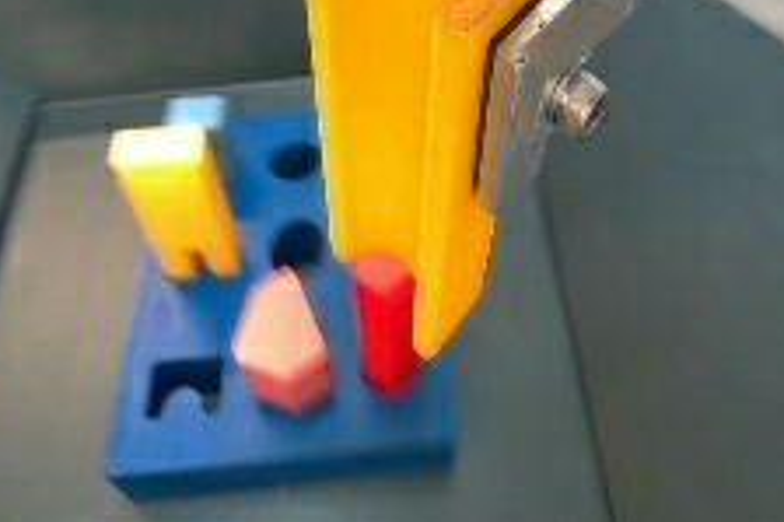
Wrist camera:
Input: Determine the physical width of the red-and-white block near (281, 352). Measure in cm.
Output: The red-and-white block near (281, 352): about 4.8 centimetres.
Input: Estimate depth: the red-and-white block near (281, 352). Measure in cm.
Output: 32.8 centimetres, roughly.
